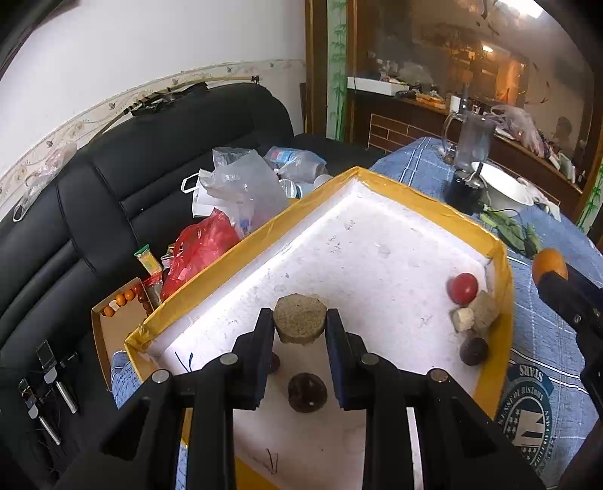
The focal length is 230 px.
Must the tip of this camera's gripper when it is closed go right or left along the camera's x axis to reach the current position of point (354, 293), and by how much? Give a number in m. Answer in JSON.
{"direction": "right", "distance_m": 0.049}

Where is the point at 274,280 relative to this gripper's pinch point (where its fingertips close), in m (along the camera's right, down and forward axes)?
(-0.022, -0.012, 0.075)

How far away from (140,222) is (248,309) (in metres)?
0.659

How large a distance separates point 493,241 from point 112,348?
0.813m

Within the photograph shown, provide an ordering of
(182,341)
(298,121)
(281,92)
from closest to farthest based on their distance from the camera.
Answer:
(182,341)
(281,92)
(298,121)

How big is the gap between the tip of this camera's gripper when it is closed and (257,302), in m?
0.068

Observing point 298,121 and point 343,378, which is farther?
point 298,121

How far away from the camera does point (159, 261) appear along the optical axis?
2.262ft

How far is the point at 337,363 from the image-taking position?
3.13 inches

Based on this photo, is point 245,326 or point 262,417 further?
point 245,326

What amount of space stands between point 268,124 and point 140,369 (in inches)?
41.97

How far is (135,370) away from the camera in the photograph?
0.332ft

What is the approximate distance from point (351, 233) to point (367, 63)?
43.63 inches

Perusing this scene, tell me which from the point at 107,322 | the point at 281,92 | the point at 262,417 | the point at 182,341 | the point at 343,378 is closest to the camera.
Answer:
the point at 343,378

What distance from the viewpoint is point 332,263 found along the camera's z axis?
222mm

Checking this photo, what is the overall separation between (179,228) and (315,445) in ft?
2.497

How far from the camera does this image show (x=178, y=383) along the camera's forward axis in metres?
0.067

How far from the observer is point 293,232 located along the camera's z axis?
9.03 inches

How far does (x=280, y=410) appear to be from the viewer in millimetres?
131

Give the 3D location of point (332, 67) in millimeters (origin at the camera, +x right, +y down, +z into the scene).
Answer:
(182, -1032, 962)

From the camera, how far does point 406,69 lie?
778 mm

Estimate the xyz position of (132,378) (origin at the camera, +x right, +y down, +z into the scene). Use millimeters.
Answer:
(-144, 107, 141)

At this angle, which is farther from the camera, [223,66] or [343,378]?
[223,66]

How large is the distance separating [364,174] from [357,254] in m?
0.117

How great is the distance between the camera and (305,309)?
116 mm

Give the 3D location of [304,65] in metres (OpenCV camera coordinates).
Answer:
(0.036, -1.227, 1.140)

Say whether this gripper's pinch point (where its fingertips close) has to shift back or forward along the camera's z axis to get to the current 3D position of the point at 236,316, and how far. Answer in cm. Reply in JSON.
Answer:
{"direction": "forward", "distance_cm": 4.9}
